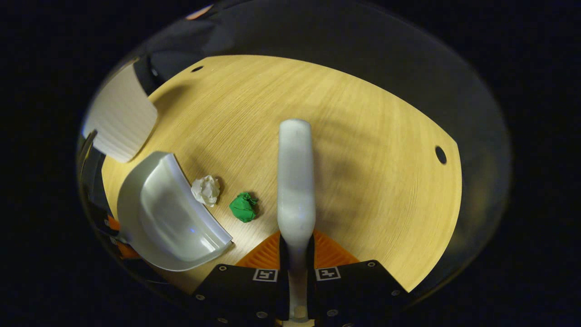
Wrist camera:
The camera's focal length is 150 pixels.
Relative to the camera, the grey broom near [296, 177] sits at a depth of 12.3cm.
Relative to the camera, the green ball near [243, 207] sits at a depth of 15.1cm.
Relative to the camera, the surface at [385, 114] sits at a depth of 23.1cm.
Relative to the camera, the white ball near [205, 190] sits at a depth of 15.9cm.
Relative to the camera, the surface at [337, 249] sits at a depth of 9.6cm.
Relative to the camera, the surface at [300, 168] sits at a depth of 12.6cm.
